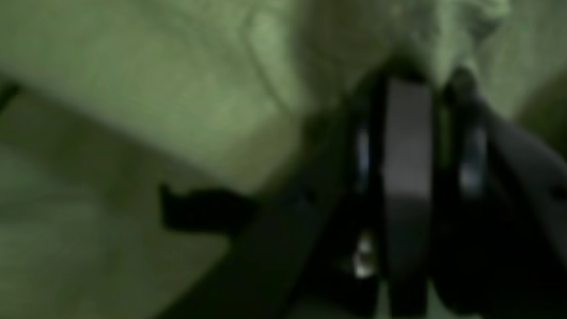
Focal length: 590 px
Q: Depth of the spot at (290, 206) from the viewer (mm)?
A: Its depth is about 85 millimetres.
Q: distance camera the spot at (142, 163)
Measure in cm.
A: Close to 15.5 centimetres.
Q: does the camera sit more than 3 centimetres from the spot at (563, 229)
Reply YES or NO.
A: YES
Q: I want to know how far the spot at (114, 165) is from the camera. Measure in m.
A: Approximately 0.157 metres.
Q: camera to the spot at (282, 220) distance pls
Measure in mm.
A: I'd estimate 82 millimetres.
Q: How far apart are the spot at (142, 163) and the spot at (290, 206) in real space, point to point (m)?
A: I get 0.078 metres.
